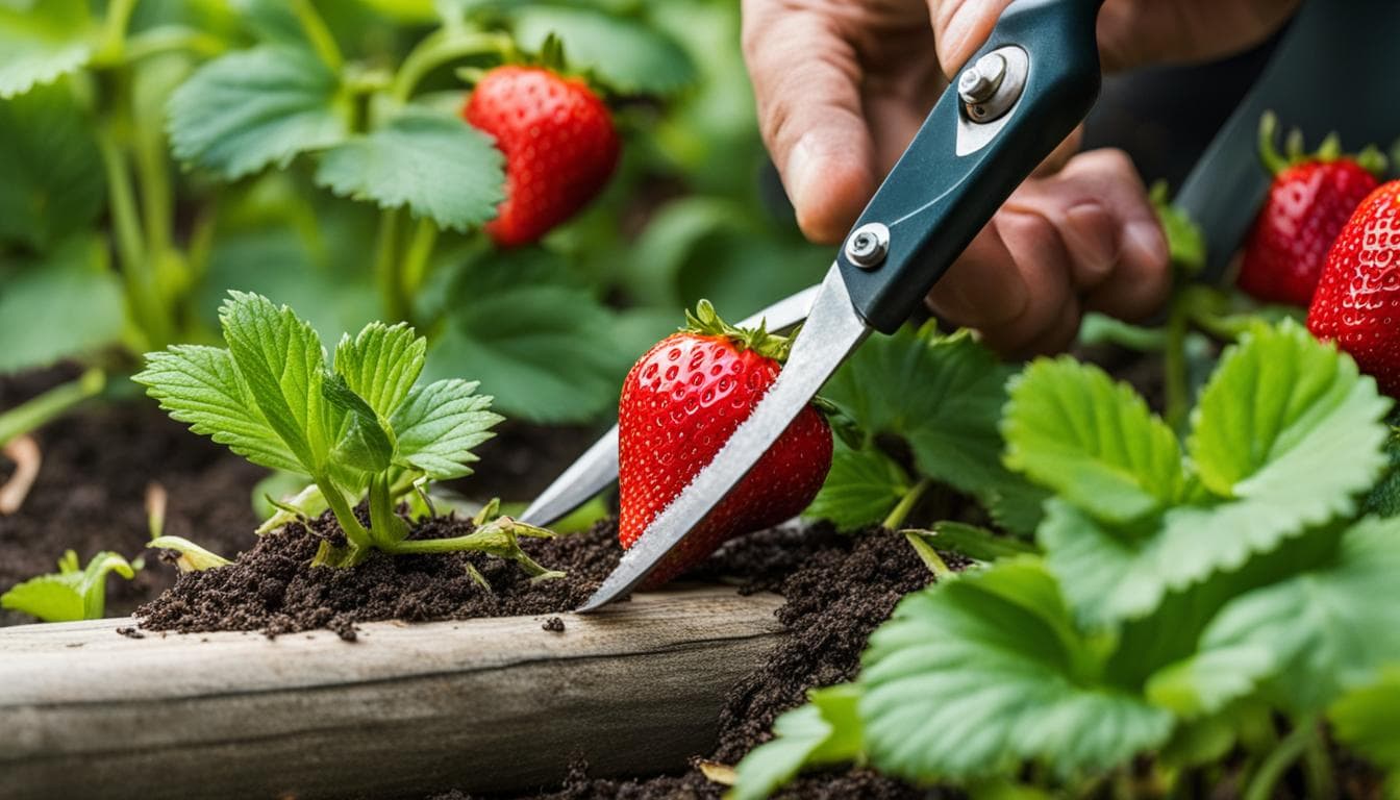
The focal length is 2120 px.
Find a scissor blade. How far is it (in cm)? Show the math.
Location: (749, 435)
Endpoints: (593, 609), (853, 307)
Size in pixels = √((853 − 593)² + (609 − 307)²) = 399 px
Physical size ≈ 6.4 cm
Depth = focal length × physical size ÷ size in pixels = 2120 × 6.4 ÷ 399 = 34.0 cm
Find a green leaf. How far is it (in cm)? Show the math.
Location: (1246, 472)
Endpoints: (1073, 604), (1367, 377)
Size in pixels = √((1367 − 1073)² + (604 − 377)²) = 371 px
Physical size ≈ 5.2 cm
Depth = focal length × physical size ÷ size in pixels = 2120 × 5.2 ÷ 371 = 29.7 cm
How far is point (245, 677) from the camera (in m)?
0.32
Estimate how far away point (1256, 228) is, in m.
0.44
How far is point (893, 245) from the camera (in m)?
0.34
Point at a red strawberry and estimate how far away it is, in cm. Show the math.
Location: (699, 426)
Endpoints: (707, 555), (713, 308)
Size in pixels = √((713 − 707)² + (555 − 308)²) = 247 px
Physical size ≈ 4.1 cm
Depth = focal length × physical size ÷ size in pixels = 2120 × 4.1 ÷ 247 = 35.2 cm
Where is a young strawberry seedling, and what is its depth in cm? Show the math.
Location: (336, 421)
Endpoints: (149, 353), (546, 532)
Size in pixels = √((546 − 149)² + (532 − 353)²) = 435 px
Physical size ≈ 7.1 cm
Depth = focal length × physical size ÷ size in pixels = 2120 × 7.1 ÷ 435 = 34.6 cm
